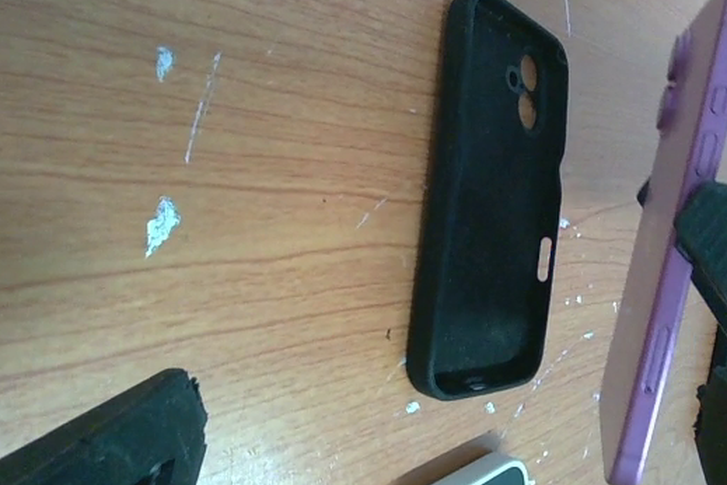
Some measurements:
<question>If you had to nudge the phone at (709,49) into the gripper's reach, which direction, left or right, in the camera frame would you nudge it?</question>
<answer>left</answer>
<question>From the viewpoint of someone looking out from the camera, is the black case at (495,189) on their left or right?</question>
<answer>right</answer>
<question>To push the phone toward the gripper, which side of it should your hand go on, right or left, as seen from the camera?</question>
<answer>right</answer>
